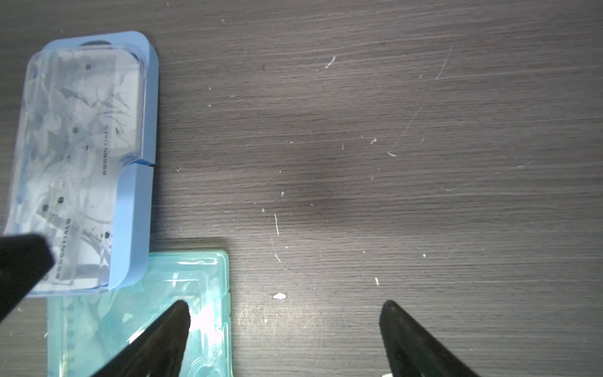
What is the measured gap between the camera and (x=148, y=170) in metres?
0.17

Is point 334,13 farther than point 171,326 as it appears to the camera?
Yes

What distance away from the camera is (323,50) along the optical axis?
0.18 metres

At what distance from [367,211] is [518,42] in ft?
0.56

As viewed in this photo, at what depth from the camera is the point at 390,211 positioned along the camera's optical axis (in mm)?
171

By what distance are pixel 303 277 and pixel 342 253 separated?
3.7 centimetres

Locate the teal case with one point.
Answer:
(137, 326)

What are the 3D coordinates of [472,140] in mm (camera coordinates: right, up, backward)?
(144, 37, -167)

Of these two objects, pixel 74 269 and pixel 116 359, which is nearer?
pixel 116 359

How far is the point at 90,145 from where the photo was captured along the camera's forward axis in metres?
0.16

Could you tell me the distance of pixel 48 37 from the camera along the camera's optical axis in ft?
0.66

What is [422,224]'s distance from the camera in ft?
0.55

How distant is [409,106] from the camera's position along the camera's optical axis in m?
0.17

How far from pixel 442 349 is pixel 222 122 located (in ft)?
0.62

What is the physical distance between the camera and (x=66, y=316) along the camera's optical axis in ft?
0.64

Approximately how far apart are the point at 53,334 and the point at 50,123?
177 millimetres

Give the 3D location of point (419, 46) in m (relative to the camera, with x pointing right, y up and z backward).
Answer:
(0.105, 0.109, -0.172)

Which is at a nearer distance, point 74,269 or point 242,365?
point 74,269
